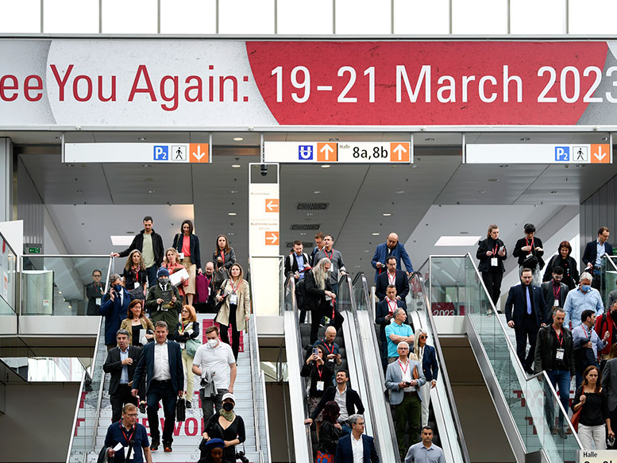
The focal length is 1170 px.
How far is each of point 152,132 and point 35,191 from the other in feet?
18.9

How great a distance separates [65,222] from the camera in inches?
1355

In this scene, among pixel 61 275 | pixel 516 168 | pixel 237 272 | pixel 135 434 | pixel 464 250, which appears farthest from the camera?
pixel 464 250

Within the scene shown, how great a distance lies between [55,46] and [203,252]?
14410 millimetres

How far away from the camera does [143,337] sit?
52.4 ft

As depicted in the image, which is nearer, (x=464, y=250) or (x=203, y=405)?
(x=203, y=405)

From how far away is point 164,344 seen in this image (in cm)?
1425

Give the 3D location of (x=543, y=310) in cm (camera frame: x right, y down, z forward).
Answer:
(346, 117, 1718)

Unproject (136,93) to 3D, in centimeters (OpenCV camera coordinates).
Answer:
(-343, -275, 2329)

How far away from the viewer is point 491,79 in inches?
922

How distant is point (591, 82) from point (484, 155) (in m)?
2.70

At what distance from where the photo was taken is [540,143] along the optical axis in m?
23.4

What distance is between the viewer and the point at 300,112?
2339 centimetres

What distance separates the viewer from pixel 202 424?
15.3 meters

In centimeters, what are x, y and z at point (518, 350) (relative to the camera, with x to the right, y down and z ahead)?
(315, 178, 1750)

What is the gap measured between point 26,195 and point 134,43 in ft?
16.8

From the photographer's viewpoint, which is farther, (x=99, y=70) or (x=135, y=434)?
(x=99, y=70)

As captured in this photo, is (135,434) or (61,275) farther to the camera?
(61,275)

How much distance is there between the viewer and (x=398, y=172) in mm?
26690

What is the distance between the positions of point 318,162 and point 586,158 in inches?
209

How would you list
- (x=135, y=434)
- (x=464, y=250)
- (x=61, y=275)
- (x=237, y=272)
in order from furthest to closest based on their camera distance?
1. (x=464, y=250)
2. (x=61, y=275)
3. (x=237, y=272)
4. (x=135, y=434)

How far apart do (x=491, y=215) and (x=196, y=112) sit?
13026 mm

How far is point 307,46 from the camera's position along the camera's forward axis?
23485 millimetres
